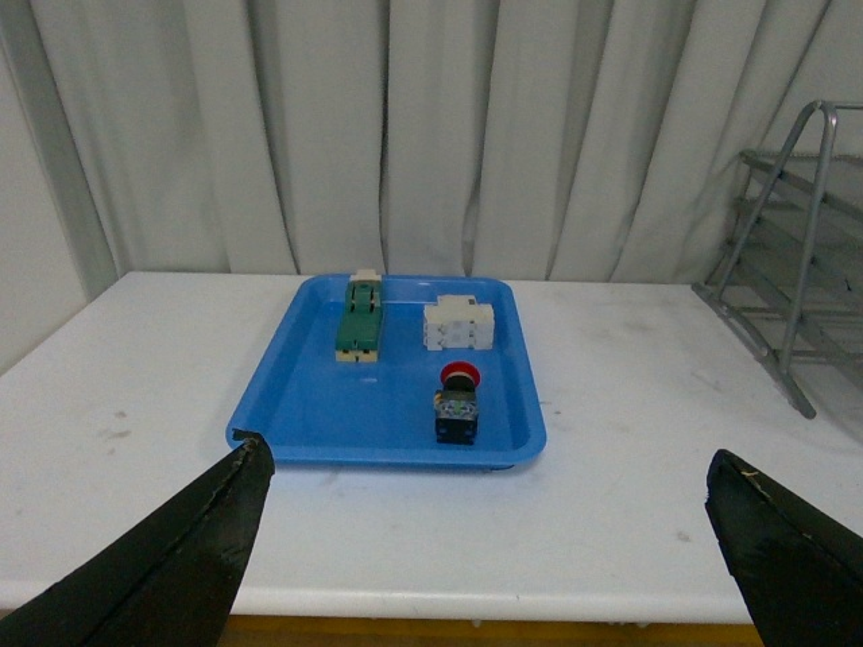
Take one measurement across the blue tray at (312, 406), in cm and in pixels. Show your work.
Real span ≈ 26.0 cm
Opposite edges: (260, 366), (532, 374)
Apparent span = √((532 - 260)² + (374 - 366)²) = 272 px
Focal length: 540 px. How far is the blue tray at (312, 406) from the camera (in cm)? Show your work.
Distance = focal length · real span / apparent span = 540 · 26.0 / 272 = 51.6 cm
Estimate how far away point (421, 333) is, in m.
0.626
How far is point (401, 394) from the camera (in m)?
0.533
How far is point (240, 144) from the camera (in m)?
0.641
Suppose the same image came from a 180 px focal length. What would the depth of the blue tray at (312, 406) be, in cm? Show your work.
Distance = focal length · real span / apparent span = 180 · 26.0 / 272 = 17.2 cm
